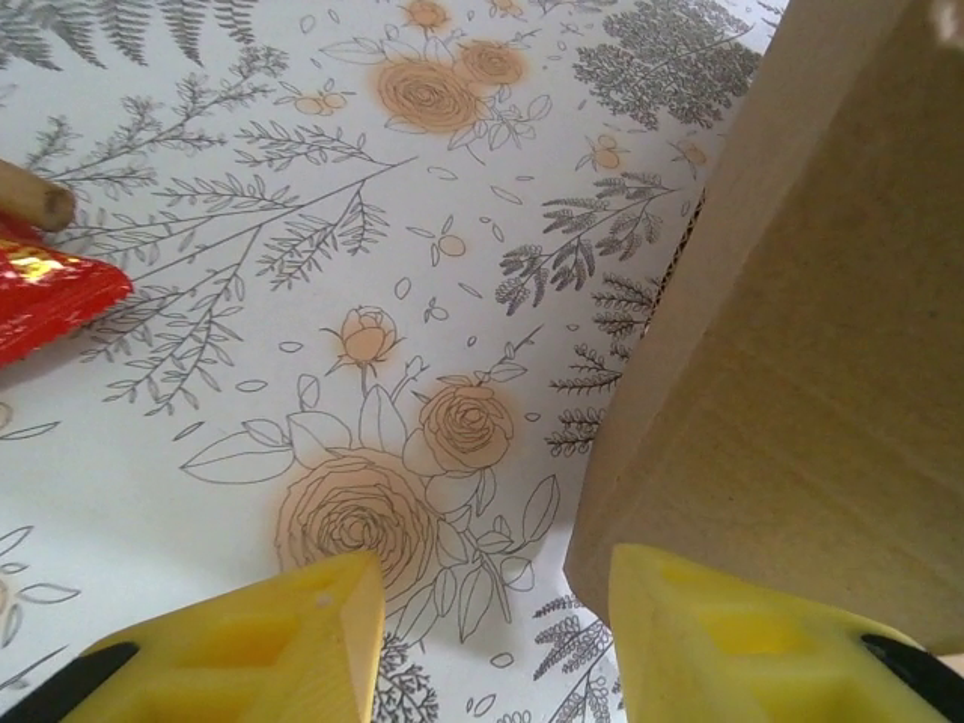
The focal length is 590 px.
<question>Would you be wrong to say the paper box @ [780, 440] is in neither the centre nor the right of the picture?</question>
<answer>yes</answer>
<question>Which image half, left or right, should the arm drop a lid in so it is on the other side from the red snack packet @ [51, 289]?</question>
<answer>right</answer>
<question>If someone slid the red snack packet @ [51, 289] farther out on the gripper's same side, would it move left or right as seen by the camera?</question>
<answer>left</answer>
